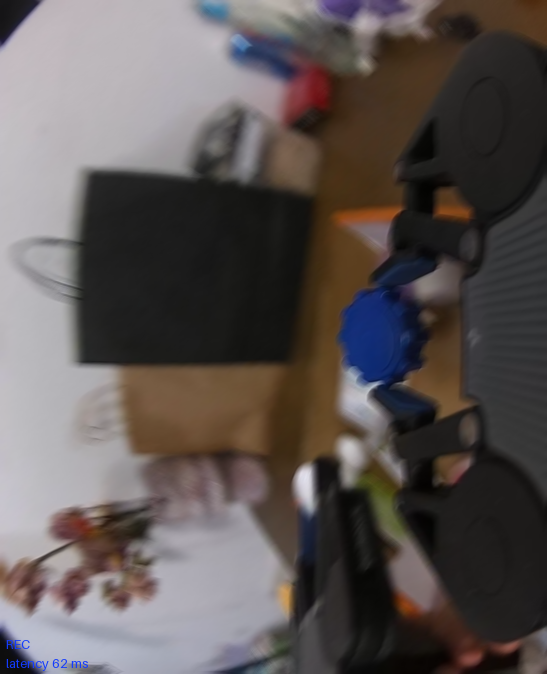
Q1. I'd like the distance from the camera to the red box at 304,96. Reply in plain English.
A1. The distance between the lens and the red box at 304,96 is 0.376 metres.

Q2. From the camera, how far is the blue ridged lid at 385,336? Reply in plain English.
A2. The distance from the camera to the blue ridged lid at 385,336 comes out to 0.139 metres.

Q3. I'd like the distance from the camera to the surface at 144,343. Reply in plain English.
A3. The surface at 144,343 is at a depth of 0.371 metres.

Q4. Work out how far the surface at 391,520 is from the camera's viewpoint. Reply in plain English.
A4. The camera sees the surface at 391,520 at a depth of 0.283 metres.

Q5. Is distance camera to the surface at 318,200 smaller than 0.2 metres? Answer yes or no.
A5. No.

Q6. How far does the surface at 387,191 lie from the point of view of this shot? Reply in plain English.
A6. Seen from the camera, the surface at 387,191 lies at a depth of 0.319 metres.

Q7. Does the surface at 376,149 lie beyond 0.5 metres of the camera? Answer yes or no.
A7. No.

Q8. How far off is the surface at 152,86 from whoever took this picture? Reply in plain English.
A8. Relative to the camera, the surface at 152,86 sits at a depth of 0.325 metres.

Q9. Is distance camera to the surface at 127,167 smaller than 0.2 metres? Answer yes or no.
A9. No.

